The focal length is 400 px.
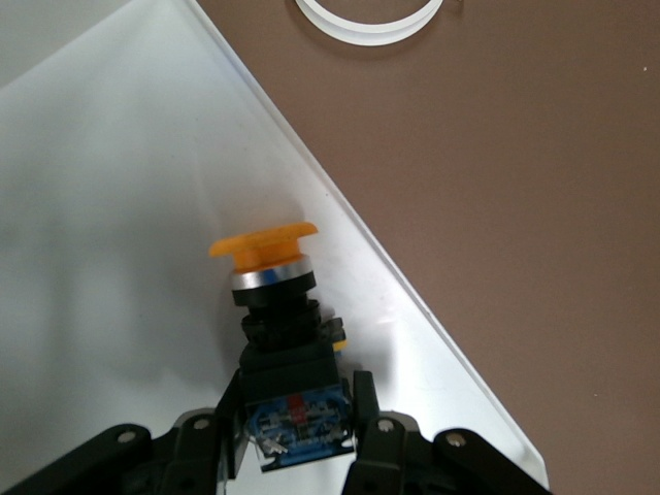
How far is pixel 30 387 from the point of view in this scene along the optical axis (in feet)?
0.546

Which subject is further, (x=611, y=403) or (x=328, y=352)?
(x=611, y=403)

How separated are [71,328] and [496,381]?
14.02 inches

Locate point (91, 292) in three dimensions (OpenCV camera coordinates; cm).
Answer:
(-10.2, 1.8, 16.7)

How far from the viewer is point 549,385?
38.5cm

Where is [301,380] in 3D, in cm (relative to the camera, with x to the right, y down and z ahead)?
(-1.0, 4.2, 12.9)

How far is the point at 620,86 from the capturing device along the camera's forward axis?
15.34 inches

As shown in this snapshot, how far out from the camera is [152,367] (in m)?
0.168

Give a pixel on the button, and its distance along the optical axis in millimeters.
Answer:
(276,310), 135 millimeters

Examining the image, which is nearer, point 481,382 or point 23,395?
point 23,395

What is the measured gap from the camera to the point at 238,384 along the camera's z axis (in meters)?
0.144

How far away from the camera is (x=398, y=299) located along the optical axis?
16.6 cm

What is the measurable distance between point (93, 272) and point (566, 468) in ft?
1.460

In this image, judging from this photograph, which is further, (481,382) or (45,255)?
(481,382)

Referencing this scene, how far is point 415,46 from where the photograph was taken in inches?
14.91

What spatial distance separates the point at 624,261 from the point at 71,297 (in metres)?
0.456

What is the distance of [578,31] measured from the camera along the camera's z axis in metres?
0.387

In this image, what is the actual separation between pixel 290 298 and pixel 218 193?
0.060m
